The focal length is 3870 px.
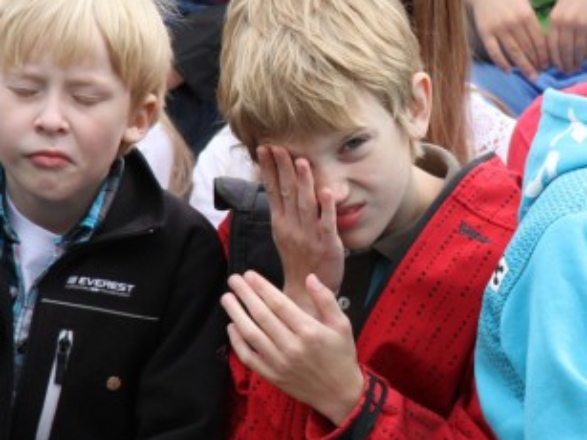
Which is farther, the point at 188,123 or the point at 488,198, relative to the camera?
the point at 188,123

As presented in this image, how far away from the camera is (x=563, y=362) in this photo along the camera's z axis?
472 centimetres

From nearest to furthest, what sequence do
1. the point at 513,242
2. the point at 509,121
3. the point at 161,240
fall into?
the point at 513,242 → the point at 161,240 → the point at 509,121

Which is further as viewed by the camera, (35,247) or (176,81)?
(176,81)

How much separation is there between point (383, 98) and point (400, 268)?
0.26 metres

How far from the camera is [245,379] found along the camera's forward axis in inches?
232

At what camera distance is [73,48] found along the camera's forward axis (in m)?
5.90

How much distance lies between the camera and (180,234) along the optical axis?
6.05m

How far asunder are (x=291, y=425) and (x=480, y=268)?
0.38 metres

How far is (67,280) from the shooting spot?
233 inches

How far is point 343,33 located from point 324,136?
202mm

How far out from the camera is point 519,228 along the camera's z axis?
200 inches

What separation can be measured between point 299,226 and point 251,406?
15.1 inches

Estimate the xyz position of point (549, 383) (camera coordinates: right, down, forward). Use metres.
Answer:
(0.32, 0.20, 4.76)

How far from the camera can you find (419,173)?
233 inches

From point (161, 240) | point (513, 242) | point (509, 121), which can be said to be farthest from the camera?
point (509, 121)

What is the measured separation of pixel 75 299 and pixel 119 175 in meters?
0.30

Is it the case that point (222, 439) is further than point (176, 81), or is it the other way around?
point (176, 81)

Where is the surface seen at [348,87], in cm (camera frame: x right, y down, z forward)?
(8, -19, 561)

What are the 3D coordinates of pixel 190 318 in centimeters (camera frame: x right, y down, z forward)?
(-16, 15, 593)

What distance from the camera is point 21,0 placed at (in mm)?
5971

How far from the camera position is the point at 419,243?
18.5ft

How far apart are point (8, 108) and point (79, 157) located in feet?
0.43
